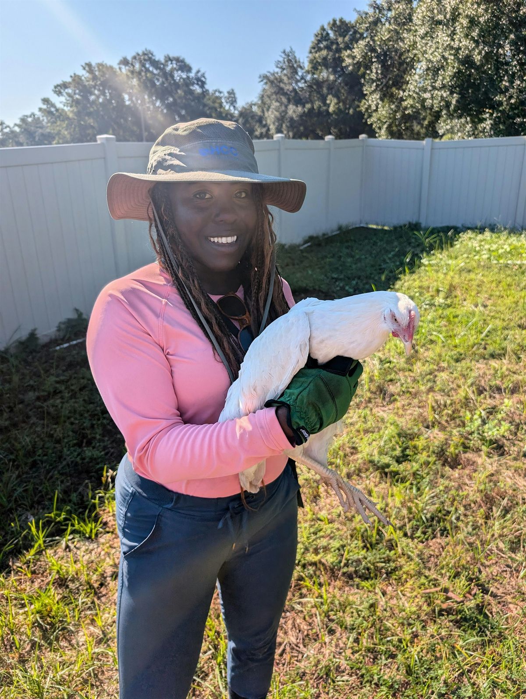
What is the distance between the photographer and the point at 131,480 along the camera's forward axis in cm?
145

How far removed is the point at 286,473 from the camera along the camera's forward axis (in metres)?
1.74

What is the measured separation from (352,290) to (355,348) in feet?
18.2

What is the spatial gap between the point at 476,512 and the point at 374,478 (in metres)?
0.61

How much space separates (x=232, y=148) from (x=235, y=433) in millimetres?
847

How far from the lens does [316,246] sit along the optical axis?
10.0 metres

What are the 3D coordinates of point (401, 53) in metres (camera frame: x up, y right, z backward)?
(9.32, 4.37, -15.45)

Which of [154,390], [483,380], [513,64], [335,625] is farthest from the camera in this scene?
[513,64]

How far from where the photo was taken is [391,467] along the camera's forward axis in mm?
3189

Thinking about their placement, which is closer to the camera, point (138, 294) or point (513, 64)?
point (138, 294)

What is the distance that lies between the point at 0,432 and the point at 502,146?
422 inches

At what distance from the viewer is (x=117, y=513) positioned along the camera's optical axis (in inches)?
58.5

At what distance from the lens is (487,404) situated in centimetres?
370

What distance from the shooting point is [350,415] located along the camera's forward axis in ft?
12.6

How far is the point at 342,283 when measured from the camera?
724 centimetres

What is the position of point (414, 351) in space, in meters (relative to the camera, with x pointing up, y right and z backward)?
(-0.02, 1.40, -4.55)

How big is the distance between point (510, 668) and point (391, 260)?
22.2ft

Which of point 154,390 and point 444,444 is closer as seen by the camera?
point 154,390

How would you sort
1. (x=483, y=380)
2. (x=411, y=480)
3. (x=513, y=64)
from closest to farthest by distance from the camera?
1. (x=411, y=480)
2. (x=483, y=380)
3. (x=513, y=64)

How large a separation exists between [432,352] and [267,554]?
3309mm

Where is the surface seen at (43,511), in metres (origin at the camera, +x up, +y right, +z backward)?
(-1.00, -1.36, -3.04)

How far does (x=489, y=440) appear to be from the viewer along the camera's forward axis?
3369mm

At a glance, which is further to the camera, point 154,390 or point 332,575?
point 332,575
